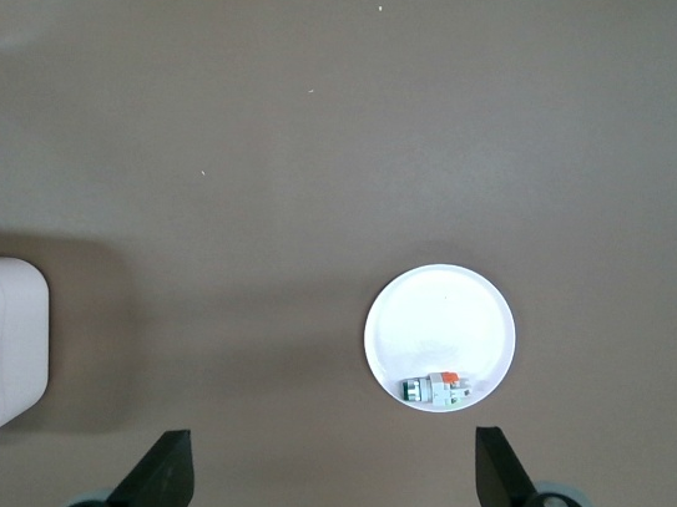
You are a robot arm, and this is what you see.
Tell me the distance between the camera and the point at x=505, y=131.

57.8 cm

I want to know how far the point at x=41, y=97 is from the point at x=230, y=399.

44.6 cm

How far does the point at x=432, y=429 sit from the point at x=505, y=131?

38.4 cm

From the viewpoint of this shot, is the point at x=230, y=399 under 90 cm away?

yes

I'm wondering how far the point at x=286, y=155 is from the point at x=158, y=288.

23.4 cm

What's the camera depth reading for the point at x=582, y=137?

57.1 cm

